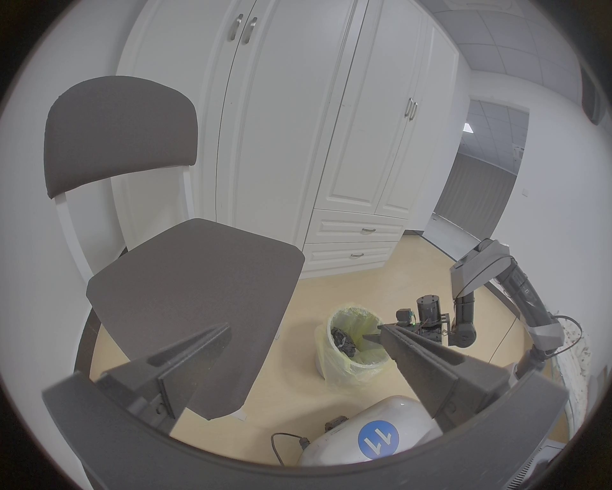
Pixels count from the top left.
[request] What's the z-distance of the spot at (425, 199) from the camera? (in inches)
[reply] 76.7 inches
[request] Where along the depth axis is the spot at (286, 239), counting from the camera? (in inches)
[reply] 29.8 inches
[request] Compared to the spot at (349, 174), how much farther from the lens is the spot at (433, 265)? (in inches)
[reply] 34.5 inches
[request] Judge whether the spot at (367, 392) lies more than 10 inches away from the camera. (yes/no)
[reply] Yes
[request] Is the spot at (366, 263) less than 23 inches out from the lens? (yes/no)
[reply] No
[request] Quick one: depth of the spot at (185, 302)? (in inches)
[reply] 8.3 inches
[request] how far apart the spot at (286, 239) and the spot at (425, 199)
(in inches)
[reply] 87.1 inches
